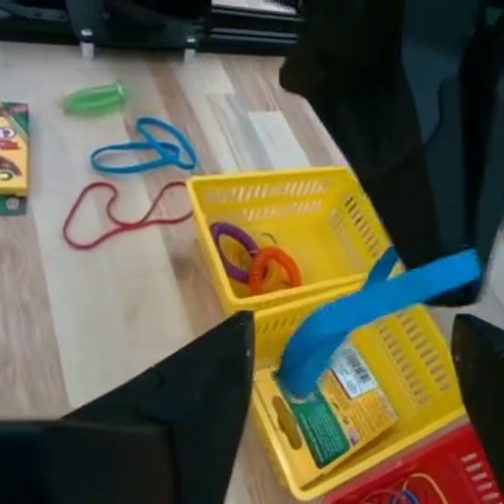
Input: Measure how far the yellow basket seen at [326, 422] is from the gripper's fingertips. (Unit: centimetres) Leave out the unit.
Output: 19.6
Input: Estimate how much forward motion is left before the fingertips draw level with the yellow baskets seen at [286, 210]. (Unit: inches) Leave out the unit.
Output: 11.6
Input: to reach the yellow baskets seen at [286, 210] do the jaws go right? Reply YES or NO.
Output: NO
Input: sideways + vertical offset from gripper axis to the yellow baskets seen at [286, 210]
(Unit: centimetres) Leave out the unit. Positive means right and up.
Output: [-3.4, -5.0]
